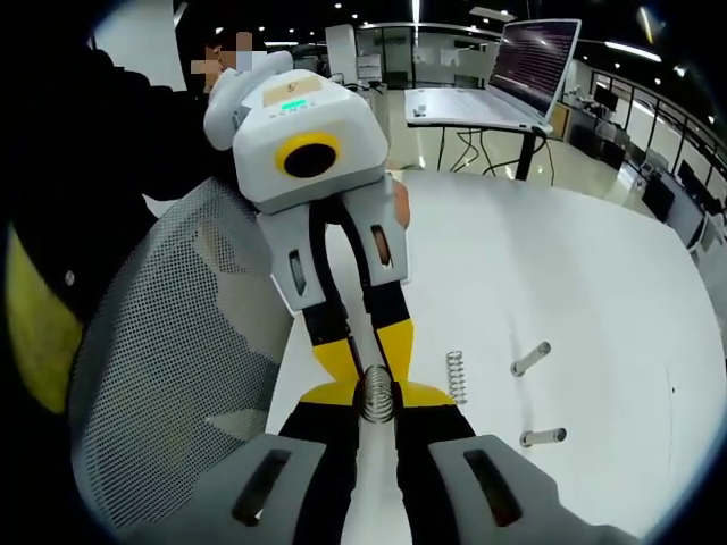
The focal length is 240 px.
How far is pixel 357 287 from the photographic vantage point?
286mm

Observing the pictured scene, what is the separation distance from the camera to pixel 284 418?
19.3 centimetres

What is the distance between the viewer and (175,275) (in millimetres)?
165

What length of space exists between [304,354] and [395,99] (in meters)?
4.79

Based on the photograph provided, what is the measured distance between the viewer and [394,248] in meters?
0.14

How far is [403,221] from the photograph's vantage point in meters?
0.14

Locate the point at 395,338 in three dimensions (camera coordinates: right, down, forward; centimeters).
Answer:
(1.3, 3.4, 12.9)

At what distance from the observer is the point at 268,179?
0.315 feet

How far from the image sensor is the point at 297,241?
0.13 metres

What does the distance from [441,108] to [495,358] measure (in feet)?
1.35

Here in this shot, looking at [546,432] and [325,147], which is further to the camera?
[546,432]

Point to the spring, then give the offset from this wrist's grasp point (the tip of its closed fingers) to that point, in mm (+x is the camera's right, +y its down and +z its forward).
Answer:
(375, 395), offset (-3, -2, -15)

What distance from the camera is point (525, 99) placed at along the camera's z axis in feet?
0.97

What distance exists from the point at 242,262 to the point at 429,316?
210mm

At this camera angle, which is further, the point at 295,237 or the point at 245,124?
the point at 295,237

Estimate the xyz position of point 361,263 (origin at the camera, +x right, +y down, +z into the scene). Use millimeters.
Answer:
(-6, -8, 139)

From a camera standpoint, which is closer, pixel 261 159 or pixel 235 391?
pixel 261 159

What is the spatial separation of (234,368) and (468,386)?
0.23 meters
